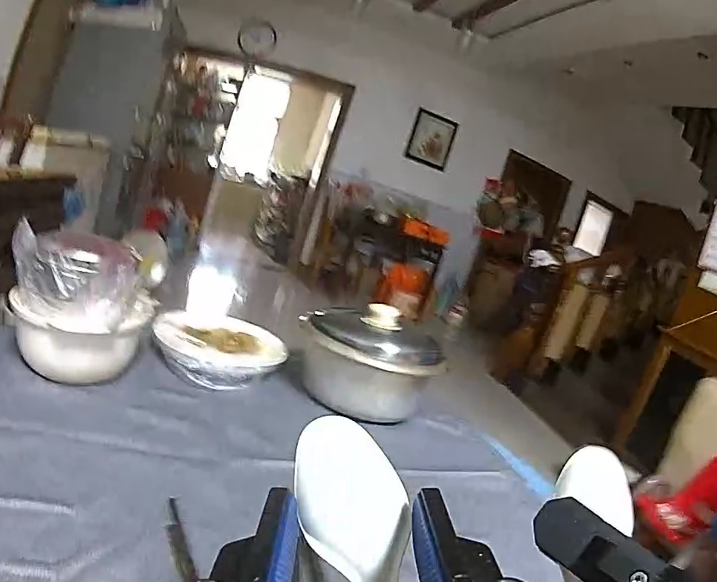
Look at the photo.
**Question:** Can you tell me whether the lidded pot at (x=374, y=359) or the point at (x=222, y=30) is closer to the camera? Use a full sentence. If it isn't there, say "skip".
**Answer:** Of the lidded pot at (x=374, y=359) and the point at (x=222, y=30), the lower depth value goes to the lidded pot at (x=374, y=359).

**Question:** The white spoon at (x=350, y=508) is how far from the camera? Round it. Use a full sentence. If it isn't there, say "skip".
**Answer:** The z-distance from the camera to the white spoon at (x=350, y=508) is 0.1 m.

